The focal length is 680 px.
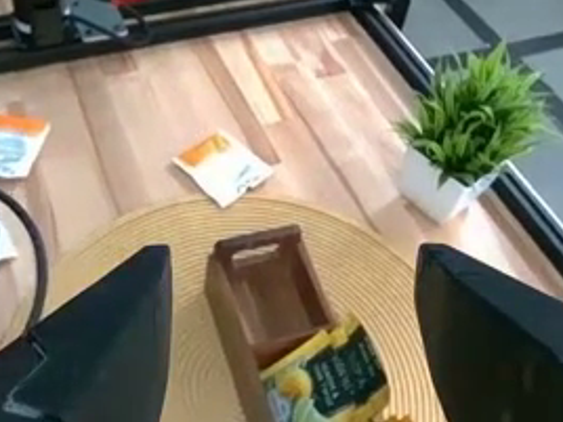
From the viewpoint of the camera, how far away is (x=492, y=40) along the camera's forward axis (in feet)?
7.47

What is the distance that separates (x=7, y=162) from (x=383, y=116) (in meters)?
0.38

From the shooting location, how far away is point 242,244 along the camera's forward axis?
525 millimetres

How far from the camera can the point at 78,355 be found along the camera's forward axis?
2.74 inches

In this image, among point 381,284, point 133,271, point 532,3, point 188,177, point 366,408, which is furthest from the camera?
point 532,3

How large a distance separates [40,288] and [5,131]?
21.3 centimetres

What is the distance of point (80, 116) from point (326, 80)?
26.7 centimetres

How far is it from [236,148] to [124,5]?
0.762ft

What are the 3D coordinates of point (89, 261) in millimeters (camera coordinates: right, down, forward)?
(-161, 41, 566)

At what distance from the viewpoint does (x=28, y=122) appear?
648 millimetres

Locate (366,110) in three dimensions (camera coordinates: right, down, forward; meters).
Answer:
(0.089, -0.108, 0.729)

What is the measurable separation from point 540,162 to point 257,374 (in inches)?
65.66

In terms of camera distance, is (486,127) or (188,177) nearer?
(486,127)

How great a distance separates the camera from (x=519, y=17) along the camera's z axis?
2377mm

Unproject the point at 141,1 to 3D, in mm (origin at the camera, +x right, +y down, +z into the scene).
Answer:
(-160, -241, 761)

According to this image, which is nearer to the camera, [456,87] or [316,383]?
[316,383]

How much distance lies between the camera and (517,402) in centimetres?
8.4

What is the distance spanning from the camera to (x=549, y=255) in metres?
0.64

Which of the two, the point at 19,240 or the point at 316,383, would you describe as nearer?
the point at 316,383

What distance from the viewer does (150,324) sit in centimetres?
8.8

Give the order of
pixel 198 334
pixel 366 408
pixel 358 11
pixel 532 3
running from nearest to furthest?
pixel 366 408 < pixel 198 334 < pixel 358 11 < pixel 532 3

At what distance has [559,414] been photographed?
76mm

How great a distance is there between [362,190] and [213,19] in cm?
27.3
